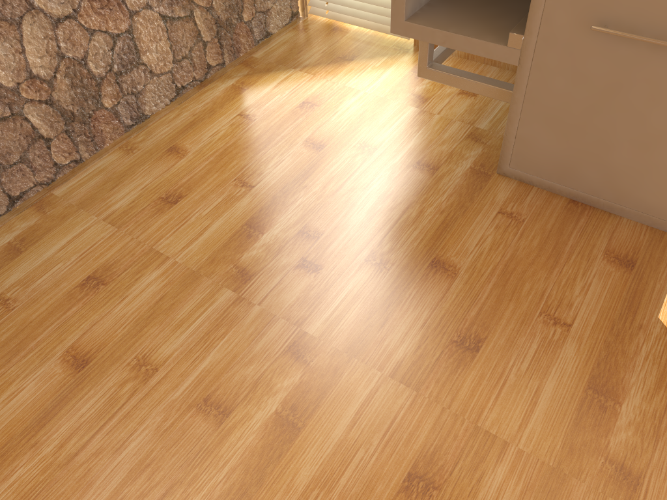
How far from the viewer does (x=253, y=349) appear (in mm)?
1164

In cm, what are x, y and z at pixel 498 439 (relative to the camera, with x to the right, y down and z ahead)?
(29, 33, 101)

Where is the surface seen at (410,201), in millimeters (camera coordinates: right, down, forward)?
(193, -121, 1444)

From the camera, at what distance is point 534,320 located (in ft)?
3.87

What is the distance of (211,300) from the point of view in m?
1.26

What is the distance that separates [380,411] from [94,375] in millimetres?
566

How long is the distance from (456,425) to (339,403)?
215 millimetres

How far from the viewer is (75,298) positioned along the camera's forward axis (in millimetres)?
1279

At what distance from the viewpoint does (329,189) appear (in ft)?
4.89

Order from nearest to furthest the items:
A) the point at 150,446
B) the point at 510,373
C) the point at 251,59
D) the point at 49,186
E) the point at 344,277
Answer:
the point at 150,446 → the point at 510,373 → the point at 344,277 → the point at 49,186 → the point at 251,59

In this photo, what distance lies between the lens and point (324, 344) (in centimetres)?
117

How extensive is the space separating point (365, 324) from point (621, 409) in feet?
1.63

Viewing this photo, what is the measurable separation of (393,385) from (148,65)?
115 cm

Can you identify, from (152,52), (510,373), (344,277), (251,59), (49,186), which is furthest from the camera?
(251,59)

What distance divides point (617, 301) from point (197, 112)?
127 centimetres

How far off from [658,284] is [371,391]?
663 millimetres

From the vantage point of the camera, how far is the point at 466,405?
106 centimetres

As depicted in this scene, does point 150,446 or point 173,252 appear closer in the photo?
point 150,446

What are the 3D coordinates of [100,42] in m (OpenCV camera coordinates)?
(-0.60, -0.53, 1.49)

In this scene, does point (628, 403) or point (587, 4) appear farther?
point (587, 4)

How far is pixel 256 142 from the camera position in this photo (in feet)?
5.40

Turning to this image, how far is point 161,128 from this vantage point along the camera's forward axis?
172 centimetres

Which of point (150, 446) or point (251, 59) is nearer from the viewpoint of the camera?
point (150, 446)
